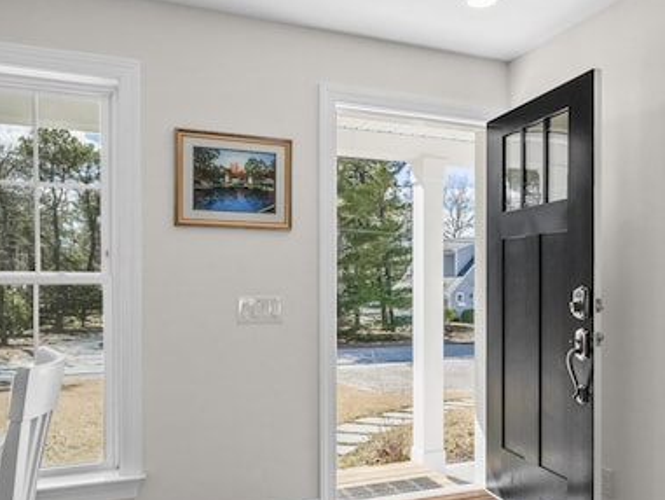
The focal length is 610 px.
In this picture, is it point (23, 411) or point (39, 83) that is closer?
point (23, 411)

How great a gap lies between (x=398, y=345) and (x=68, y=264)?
2.77 m

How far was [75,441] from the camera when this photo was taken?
8.94 feet

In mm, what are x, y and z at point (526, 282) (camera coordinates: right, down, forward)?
(939, 157, 2877)

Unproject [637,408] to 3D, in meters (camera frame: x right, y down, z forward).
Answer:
(1.30, 0.67, 2.46)

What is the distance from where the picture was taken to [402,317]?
190 inches

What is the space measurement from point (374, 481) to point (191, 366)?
160cm

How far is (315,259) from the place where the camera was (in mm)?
2993

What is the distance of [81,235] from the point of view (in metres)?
2.80

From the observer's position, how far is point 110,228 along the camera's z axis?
9.16ft

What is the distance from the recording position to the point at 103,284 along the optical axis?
2775 mm

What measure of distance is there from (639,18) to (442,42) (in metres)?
0.97

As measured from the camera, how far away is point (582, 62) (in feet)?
9.38

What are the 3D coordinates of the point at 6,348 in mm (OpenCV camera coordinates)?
(-1349, 416, 2653)

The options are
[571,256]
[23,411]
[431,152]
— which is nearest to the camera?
[23,411]

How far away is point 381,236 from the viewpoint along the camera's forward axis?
474cm

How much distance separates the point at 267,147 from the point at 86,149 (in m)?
0.79

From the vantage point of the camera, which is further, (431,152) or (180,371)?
(431,152)

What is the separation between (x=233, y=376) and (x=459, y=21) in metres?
1.97

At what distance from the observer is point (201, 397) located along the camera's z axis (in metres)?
2.79

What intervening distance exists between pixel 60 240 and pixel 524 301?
6.98 ft

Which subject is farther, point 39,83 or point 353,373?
point 353,373

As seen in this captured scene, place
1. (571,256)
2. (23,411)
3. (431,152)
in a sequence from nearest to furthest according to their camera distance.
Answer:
(23,411)
(571,256)
(431,152)
